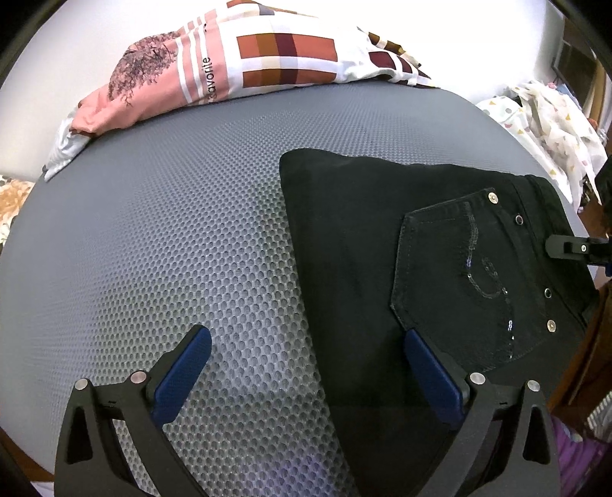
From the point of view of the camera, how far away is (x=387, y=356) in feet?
0.332

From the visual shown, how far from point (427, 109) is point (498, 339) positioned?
1.359ft

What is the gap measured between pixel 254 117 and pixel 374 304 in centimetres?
28.5

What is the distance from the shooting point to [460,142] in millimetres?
272

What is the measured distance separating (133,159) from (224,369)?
292 mm

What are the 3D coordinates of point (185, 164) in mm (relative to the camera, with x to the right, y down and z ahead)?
(-132, -101, 217)

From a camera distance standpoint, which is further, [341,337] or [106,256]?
[106,256]

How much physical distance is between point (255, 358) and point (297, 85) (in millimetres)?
408

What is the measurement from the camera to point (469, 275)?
0.391 ft

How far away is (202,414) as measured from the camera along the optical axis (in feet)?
0.339

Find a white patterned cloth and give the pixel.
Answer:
(547, 122)

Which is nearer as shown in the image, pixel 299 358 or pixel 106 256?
pixel 299 358

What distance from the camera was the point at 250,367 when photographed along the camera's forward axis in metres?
0.122

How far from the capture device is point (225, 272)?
152mm

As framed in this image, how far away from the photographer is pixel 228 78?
10.43 inches

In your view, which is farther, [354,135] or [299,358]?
[354,135]

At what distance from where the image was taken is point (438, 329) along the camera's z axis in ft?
0.349

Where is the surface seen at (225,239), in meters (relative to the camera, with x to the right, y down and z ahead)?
(-0.061, -0.013, 0.167)
